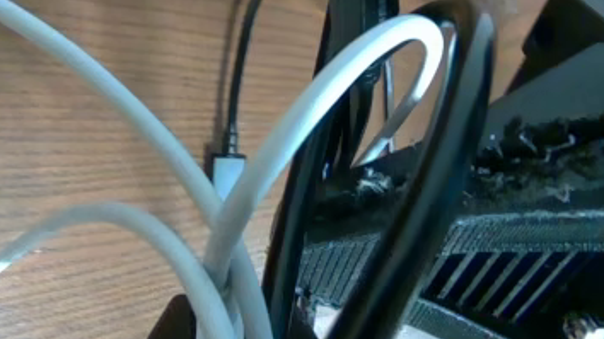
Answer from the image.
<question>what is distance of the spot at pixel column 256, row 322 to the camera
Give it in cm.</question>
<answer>7.6 centimeters, roughly.</answer>
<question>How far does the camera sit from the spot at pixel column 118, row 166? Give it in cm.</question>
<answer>Looks like 19.3 centimeters.</answer>
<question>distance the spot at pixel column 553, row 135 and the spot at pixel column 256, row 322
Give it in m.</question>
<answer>Around 0.062 meters.</answer>
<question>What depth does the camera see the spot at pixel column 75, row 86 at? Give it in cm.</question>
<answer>The spot at pixel column 75, row 86 sits about 17.1 centimeters away.</answer>
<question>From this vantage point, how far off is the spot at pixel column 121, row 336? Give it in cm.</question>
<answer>21.2 centimeters, roughly.</answer>
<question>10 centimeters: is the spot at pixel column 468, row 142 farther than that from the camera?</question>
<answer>Nope.</answer>
